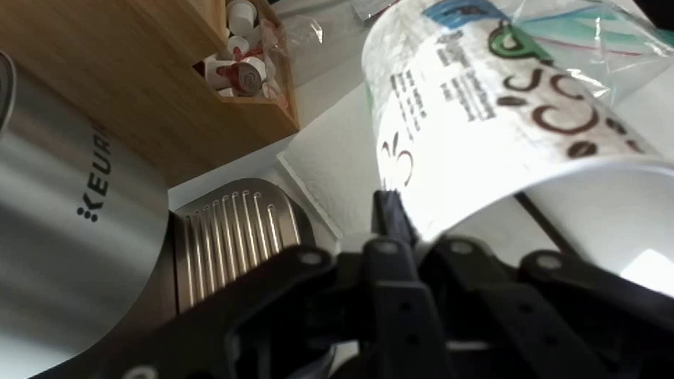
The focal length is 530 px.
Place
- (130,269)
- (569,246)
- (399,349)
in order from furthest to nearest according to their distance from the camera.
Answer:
(130,269)
(569,246)
(399,349)

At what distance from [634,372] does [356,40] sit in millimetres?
482

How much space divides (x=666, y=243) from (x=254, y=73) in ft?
1.320

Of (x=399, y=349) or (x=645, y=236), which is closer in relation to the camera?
(x=399, y=349)

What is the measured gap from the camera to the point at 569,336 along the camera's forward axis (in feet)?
0.308

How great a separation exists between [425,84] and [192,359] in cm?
11.3

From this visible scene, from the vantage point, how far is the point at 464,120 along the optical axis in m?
0.148

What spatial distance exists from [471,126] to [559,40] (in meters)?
0.336

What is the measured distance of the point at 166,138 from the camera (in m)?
0.497

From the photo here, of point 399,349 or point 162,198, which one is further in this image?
point 162,198

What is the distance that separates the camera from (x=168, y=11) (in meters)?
0.383

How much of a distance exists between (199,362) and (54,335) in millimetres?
172

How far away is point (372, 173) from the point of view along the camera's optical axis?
1.516 ft

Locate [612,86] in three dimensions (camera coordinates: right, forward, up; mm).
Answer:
(188, 377, 71)

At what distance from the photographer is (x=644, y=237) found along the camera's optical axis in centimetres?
17.1

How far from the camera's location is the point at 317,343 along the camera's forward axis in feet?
0.409

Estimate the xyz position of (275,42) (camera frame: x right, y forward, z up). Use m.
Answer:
(-0.068, 0.578, 0.163)

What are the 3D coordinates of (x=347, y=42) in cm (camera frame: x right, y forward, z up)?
(1.1, 55.5, 15.5)

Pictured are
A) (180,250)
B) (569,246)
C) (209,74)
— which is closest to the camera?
(569,246)

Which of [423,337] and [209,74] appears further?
[209,74]

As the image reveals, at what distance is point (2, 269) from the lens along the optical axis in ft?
0.629

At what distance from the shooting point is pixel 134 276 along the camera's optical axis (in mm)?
239

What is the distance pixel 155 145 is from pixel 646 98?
412mm
